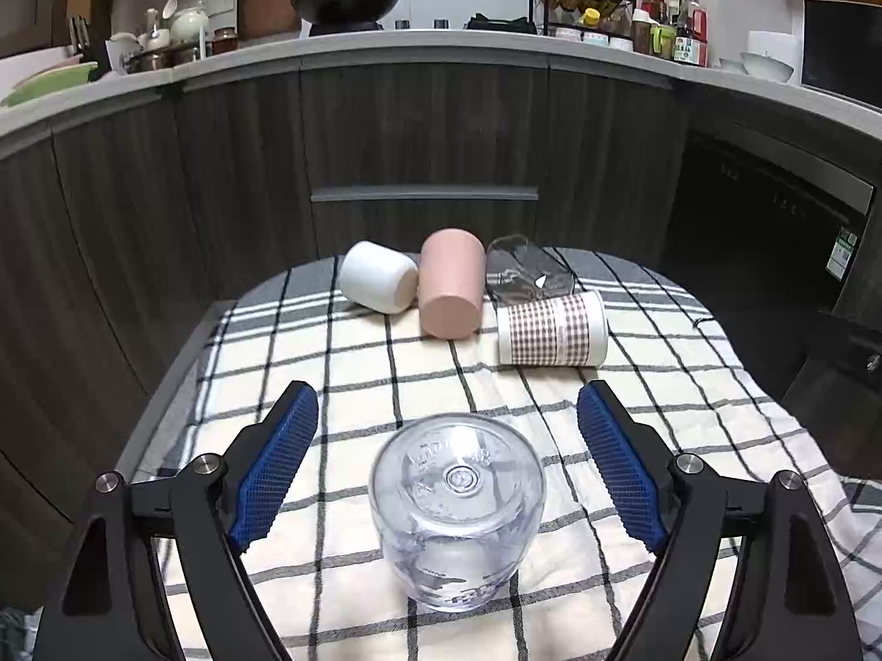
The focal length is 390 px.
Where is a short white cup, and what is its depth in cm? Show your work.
Pixel: (377, 275)
Endpoints: (368, 308), (389, 249)
Span in pixels = √((389 - 368)² + (308 - 249)²) = 63 px
Physical span ≈ 6.6 cm
Depth = focal length × physical span / span in pixels = 390 × 6.6 / 63 = 40.9 cm
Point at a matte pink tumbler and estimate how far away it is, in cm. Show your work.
Pixel: (449, 291)
Endpoints: (418, 282), (484, 286)
Span in pixels = √((484 - 418)² + (286 - 282)²) = 66 px
Physical span ≈ 6.5 cm
Depth = focal length × physical span / span in pixels = 390 × 6.5 / 66 = 38.4 cm
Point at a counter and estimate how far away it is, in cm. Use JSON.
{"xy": [426, 42], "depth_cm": 75.7}
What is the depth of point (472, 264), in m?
0.397
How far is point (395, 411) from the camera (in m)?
0.305
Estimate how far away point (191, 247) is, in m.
0.947
